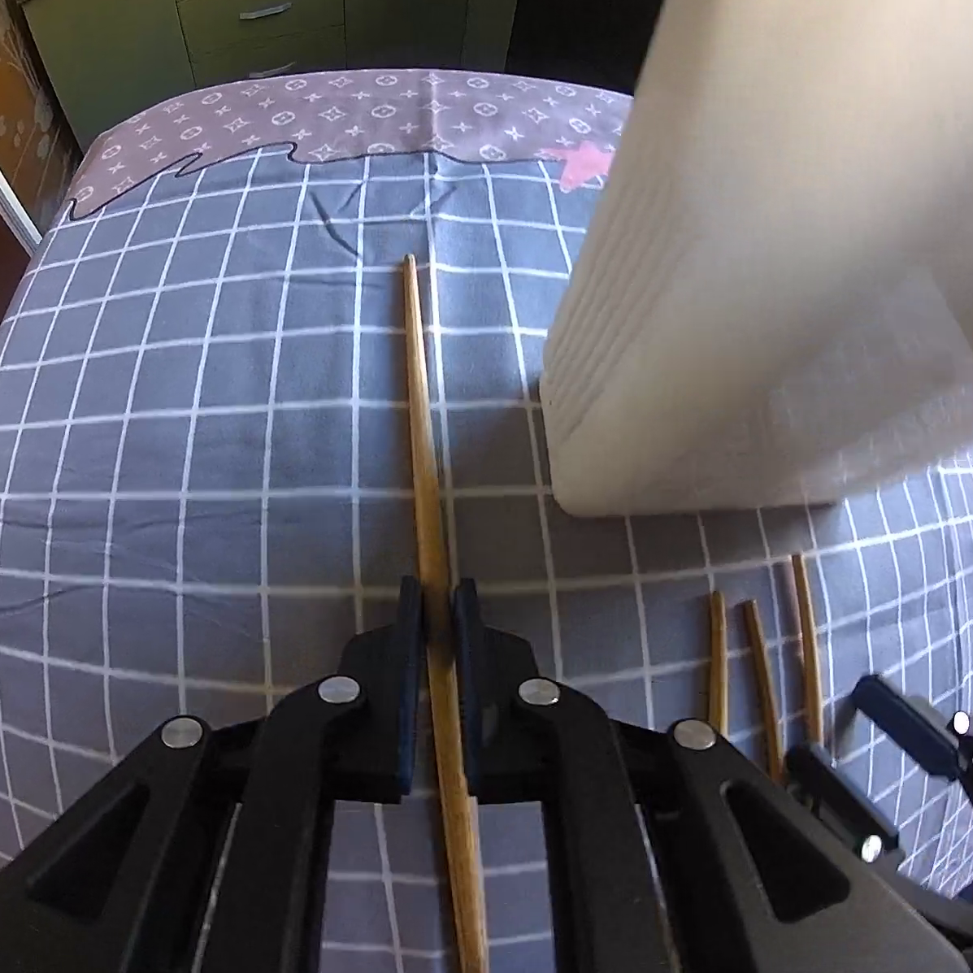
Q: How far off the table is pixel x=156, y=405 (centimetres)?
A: It's 0.0 cm up.
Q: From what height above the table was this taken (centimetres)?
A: It's 13.3 cm up.
